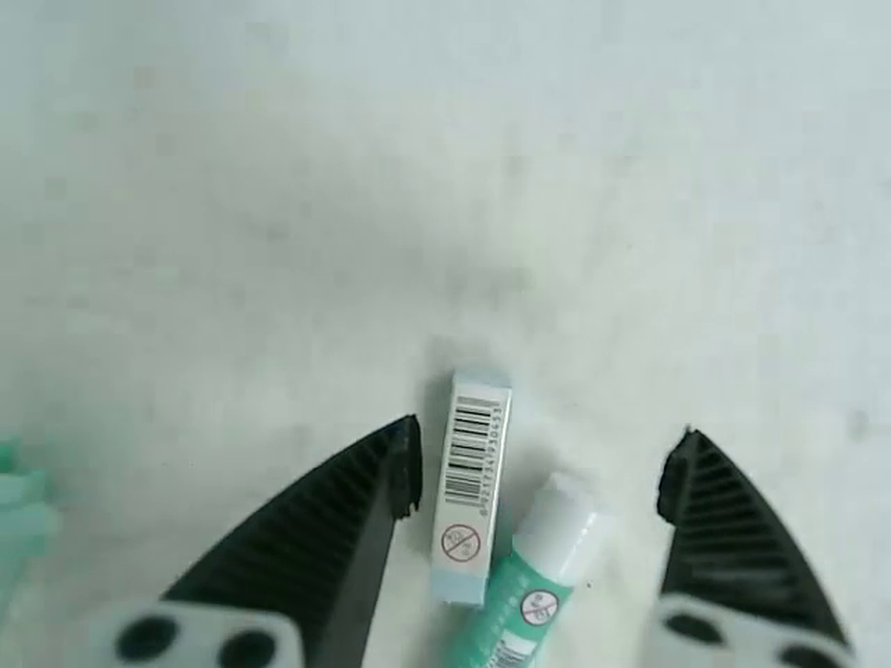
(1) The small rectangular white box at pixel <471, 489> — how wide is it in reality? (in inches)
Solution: 0.6 inches
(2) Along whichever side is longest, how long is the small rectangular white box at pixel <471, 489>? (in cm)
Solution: 6.2 centimetres
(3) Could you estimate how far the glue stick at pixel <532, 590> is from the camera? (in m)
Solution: 0.166 metres
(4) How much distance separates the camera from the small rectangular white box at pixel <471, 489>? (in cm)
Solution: 16.8 centimetres
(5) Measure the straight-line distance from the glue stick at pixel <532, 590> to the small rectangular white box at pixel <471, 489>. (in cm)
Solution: 3.1 centimetres
